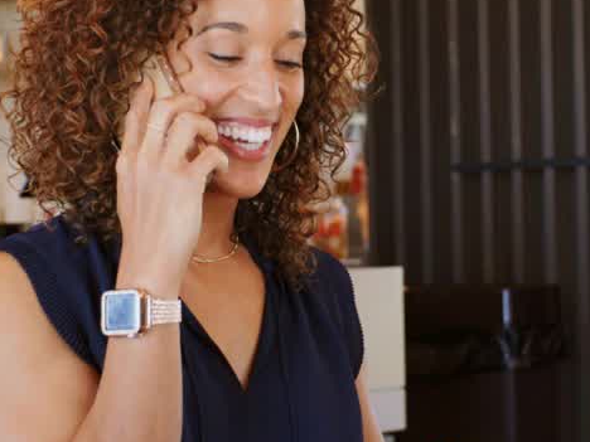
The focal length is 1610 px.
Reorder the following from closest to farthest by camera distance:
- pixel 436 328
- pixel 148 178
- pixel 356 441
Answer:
1. pixel 148 178
2. pixel 356 441
3. pixel 436 328

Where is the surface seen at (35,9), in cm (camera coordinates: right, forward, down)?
(-28, 178, -23)

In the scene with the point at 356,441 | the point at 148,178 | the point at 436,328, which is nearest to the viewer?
the point at 148,178

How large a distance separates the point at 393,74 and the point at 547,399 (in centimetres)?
117

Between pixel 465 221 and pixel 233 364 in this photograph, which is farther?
pixel 465 221

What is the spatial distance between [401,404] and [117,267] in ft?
8.35

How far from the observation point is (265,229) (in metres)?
1.88

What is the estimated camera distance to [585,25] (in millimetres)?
4608

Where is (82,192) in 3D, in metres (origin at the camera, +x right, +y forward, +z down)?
(-0.22, 1.70, -0.03)

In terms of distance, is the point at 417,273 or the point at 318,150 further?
the point at 417,273

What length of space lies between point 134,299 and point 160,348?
0.05 metres

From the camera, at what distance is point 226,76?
1.65 meters

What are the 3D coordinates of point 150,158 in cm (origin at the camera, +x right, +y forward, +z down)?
(-13, 148, -6)

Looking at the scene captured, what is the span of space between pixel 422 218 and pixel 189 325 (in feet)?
11.3

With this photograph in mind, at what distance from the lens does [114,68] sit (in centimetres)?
171

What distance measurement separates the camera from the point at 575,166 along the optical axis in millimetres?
4651

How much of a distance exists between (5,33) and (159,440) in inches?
232

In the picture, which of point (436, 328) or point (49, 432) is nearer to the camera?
point (49, 432)

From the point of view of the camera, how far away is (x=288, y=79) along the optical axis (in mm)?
1708

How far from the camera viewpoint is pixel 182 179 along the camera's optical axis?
147cm

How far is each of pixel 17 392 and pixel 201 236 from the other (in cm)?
35

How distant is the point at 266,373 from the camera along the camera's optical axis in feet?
5.58

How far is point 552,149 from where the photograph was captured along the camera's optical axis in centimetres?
470
